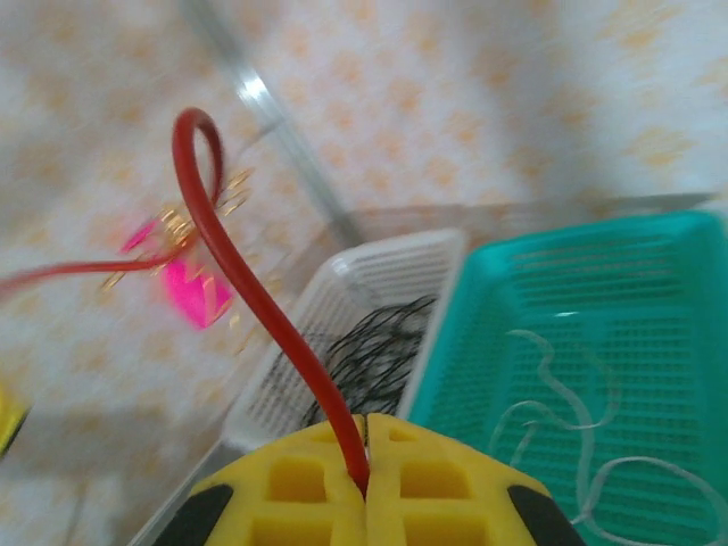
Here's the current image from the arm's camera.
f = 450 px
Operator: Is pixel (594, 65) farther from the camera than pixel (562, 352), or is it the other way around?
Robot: Pixel (562, 352).
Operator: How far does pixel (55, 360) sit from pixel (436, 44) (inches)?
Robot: Approximately 26.1 inches.
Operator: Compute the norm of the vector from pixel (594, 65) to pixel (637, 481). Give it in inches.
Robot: Approximately 14.9 inches.
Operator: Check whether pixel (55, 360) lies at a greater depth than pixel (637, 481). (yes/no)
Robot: Yes.
